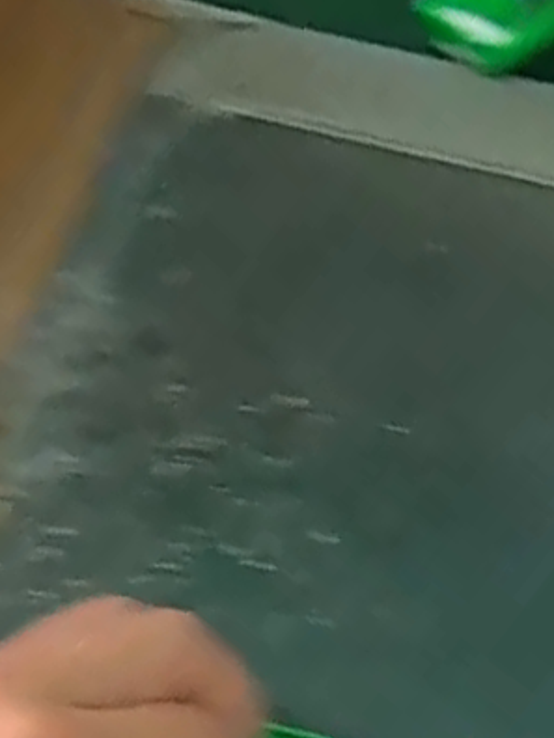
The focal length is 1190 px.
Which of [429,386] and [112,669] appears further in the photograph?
[429,386]

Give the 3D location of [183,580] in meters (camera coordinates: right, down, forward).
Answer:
(-0.028, 0.063, 0.357)

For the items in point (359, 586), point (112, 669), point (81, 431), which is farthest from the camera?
point (81, 431)

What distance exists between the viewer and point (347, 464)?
366 millimetres

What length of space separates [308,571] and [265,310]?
0.296 feet

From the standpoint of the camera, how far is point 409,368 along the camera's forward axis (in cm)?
37.7

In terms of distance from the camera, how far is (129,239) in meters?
0.415

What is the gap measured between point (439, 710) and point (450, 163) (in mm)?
189

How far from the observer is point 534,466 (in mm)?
355

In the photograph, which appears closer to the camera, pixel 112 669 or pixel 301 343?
pixel 112 669

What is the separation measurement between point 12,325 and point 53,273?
2.2 cm

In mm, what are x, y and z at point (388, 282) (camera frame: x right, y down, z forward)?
(37, -28, 394)

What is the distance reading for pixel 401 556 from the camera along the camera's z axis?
0.352 metres

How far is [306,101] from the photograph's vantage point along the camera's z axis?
43.6cm

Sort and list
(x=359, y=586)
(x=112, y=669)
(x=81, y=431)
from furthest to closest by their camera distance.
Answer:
(x=81, y=431) → (x=359, y=586) → (x=112, y=669)

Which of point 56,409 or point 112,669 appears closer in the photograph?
point 112,669

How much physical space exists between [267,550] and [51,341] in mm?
103

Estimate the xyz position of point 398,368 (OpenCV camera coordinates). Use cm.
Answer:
(3.8, 0.0, 37.7)

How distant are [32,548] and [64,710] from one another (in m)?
0.124

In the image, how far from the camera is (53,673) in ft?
0.839

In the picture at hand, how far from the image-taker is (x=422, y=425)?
0.366 metres

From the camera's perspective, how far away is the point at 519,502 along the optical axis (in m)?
0.352

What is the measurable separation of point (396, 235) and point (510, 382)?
0.068 meters
